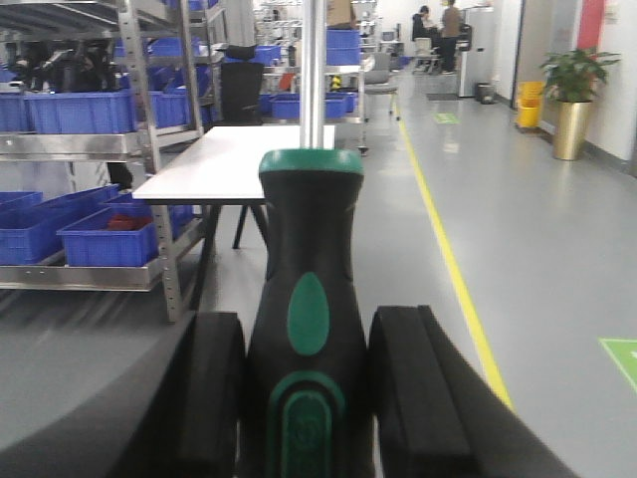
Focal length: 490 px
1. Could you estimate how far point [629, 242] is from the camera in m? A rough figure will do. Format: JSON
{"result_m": 2.74}
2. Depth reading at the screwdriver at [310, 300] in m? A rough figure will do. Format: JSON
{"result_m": 0.10}
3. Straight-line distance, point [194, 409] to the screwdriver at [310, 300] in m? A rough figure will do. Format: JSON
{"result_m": 0.03}
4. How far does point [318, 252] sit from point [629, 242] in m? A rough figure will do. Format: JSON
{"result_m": 3.18}
